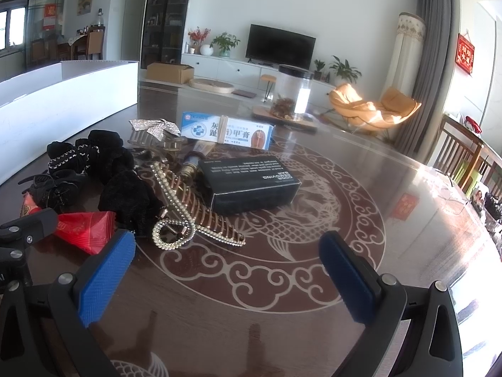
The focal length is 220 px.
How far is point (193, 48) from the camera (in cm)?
285.9
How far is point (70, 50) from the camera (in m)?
2.929
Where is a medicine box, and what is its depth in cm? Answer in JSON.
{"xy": [229, 132], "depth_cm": 33.5}
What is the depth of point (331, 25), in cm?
214.2
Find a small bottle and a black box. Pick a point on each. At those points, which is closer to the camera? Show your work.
Small bottle: pixel (193, 164), depth ≈ 25.0 cm
Black box: pixel (250, 185), depth ≈ 21.3 cm
Compare the depths: 21.3 < 25.0
Closer: black box
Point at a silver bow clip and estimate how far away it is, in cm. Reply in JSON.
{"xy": [154, 126], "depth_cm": 25.2}
